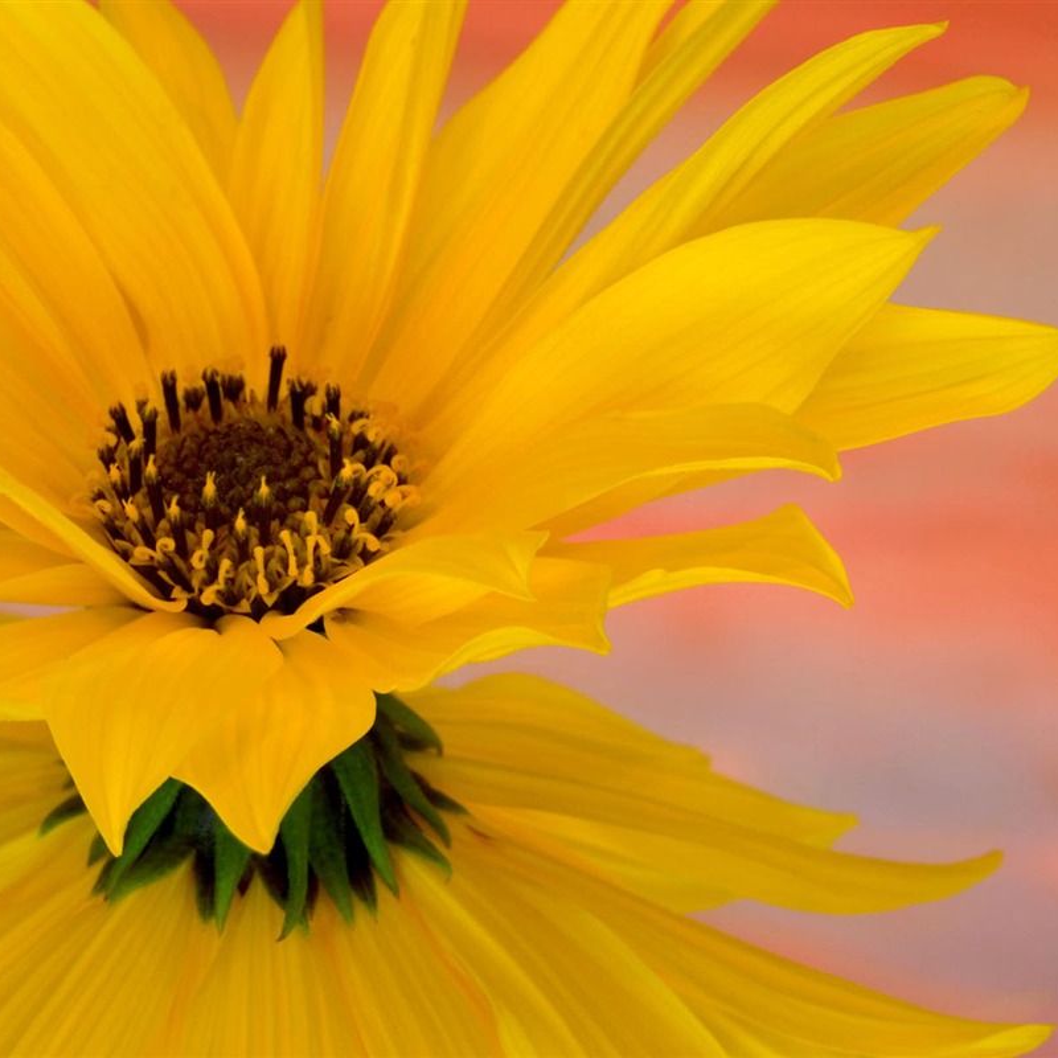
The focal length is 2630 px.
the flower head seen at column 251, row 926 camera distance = 13.7 cm
